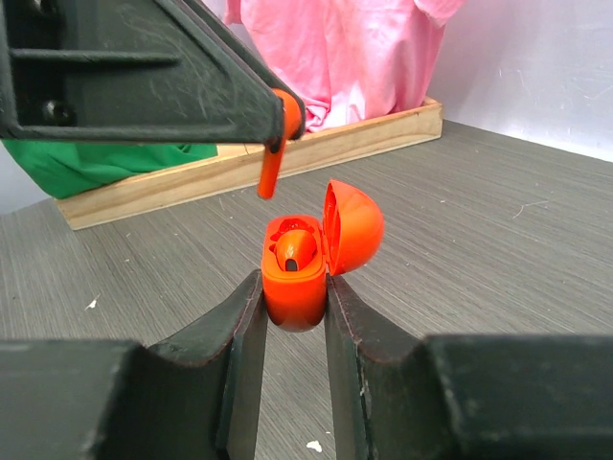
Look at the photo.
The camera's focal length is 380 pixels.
Along the camera's viewing axis, the orange stemmed earbud at 271,165 is 11.3 cm out.
Of the pair the point at 226,73 and the point at 109,211, the one farther out is the point at 109,211.
From the lens, the point at 452,328 is about 31.4 cm away.
